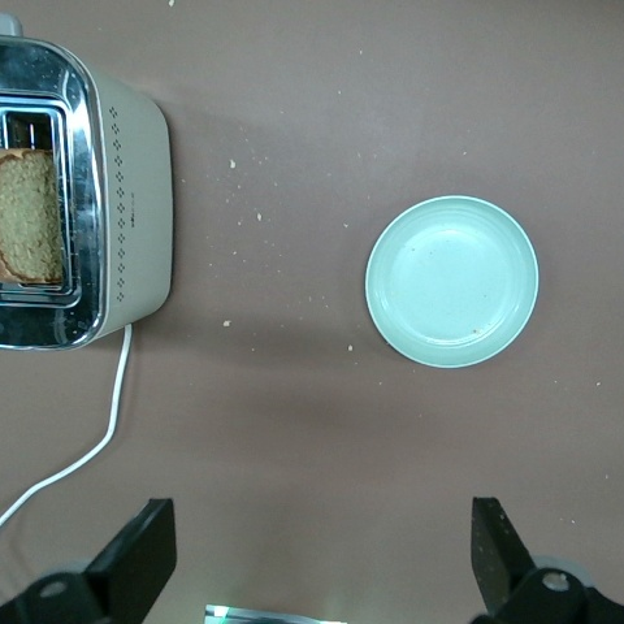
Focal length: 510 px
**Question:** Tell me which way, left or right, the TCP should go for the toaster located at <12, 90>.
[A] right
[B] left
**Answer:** B

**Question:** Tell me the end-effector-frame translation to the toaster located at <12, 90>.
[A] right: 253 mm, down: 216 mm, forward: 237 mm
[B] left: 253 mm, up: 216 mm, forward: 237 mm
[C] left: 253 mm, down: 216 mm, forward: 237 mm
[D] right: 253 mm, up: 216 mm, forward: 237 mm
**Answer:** B

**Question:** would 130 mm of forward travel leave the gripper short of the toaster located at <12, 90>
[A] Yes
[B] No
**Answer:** A

